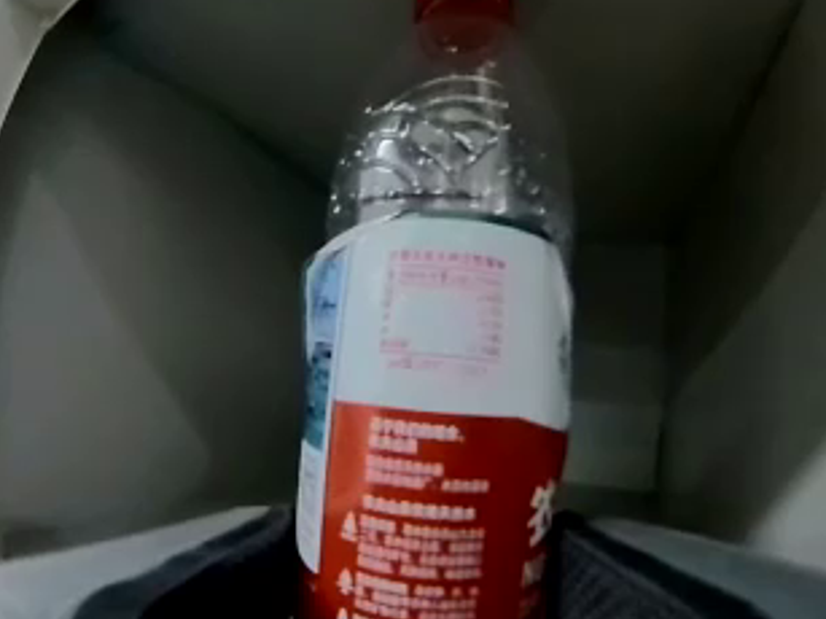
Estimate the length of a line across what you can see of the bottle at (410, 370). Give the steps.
Real span ≈ 5.3 cm
Opposite edges: (307, 366), (565, 378)
Apparent span = √((565 − 307)² + (378 − 366)²) = 258 px
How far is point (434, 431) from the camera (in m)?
0.070
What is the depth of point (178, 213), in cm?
20.2
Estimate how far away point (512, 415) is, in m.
0.072
